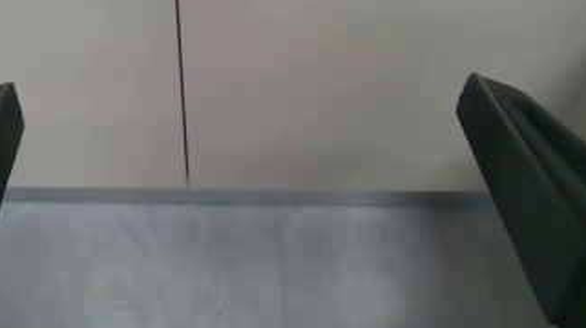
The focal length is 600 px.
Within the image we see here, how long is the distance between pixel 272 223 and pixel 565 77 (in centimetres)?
43.2

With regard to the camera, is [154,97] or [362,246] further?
[362,246]

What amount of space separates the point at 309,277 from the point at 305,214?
104 millimetres

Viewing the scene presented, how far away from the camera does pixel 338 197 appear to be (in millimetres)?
907

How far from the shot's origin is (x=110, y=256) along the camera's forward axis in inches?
32.80

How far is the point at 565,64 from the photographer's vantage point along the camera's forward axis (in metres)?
0.644

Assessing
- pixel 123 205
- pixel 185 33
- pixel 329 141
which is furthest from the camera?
pixel 123 205

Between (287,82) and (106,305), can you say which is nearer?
(287,82)

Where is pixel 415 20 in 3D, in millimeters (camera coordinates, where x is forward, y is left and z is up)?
(573, -113, 136)

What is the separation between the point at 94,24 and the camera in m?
0.530

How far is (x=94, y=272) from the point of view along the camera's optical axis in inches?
32.08

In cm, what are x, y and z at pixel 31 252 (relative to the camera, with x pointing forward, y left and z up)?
(81.5, 38.1, -13.0)

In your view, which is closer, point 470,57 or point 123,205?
point 470,57

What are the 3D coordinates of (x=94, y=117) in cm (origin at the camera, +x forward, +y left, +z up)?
(63.6, 22.5, 5.2)

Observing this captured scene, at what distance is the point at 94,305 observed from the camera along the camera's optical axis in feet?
2.581

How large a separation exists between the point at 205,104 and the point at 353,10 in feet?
0.629

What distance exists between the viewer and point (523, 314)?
85.4 centimetres

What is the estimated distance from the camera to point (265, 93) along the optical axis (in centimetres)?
63.4

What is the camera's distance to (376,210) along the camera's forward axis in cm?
92.5

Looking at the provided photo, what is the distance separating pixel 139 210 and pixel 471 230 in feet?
1.625

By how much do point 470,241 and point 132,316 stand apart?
496 millimetres

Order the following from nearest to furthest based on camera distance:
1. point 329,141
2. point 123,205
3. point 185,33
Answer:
1. point 185,33
2. point 329,141
3. point 123,205

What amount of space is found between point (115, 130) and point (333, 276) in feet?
1.240
